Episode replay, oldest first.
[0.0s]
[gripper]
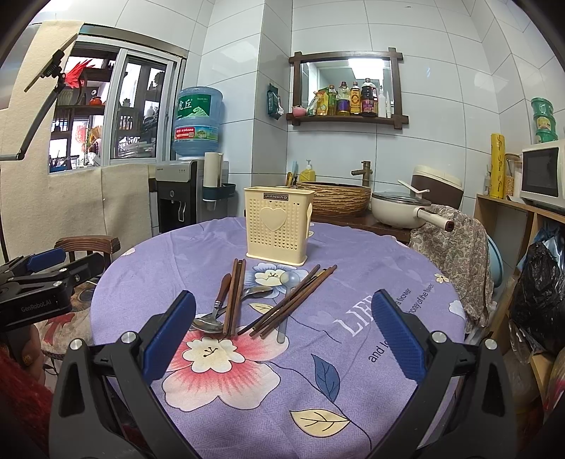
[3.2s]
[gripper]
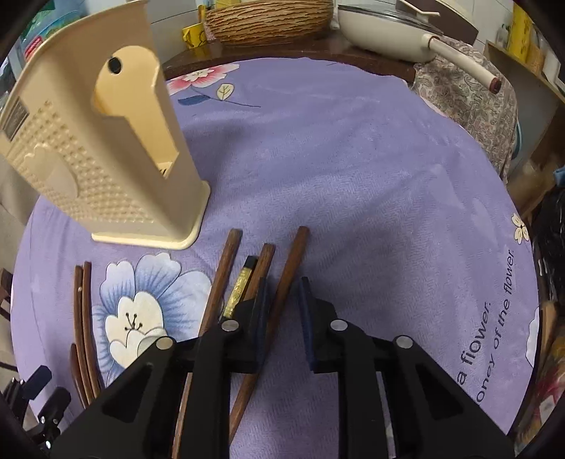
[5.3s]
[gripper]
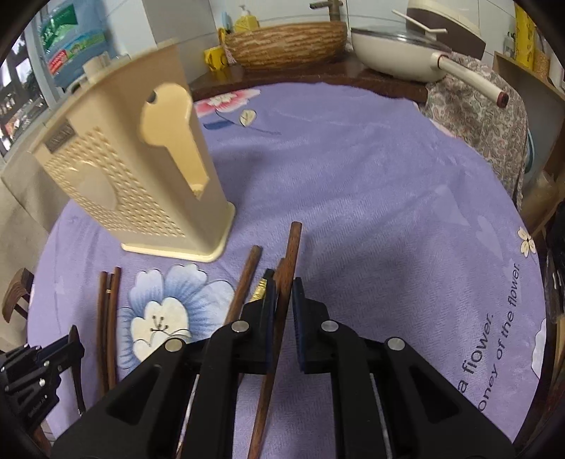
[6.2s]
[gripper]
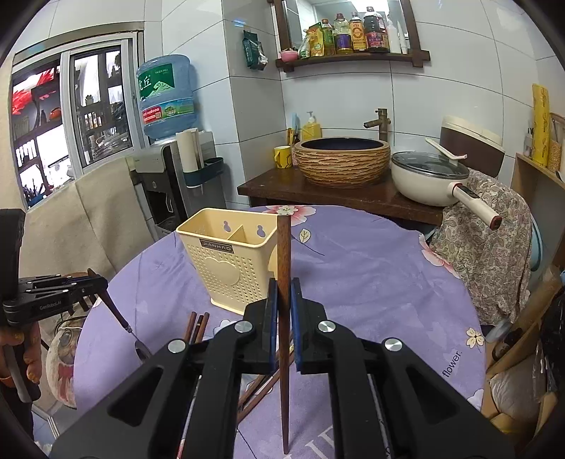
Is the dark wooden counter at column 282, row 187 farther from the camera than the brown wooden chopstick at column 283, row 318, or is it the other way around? dark wooden counter
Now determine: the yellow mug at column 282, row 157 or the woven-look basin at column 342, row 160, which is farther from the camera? yellow mug
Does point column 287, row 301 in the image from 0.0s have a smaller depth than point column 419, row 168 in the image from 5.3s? No.
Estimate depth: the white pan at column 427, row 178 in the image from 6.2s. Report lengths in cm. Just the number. 50.1
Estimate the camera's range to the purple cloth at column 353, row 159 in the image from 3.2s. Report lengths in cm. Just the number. 16.5
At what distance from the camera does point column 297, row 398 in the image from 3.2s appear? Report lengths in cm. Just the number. 9.2
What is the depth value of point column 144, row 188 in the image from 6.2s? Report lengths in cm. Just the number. 95.0
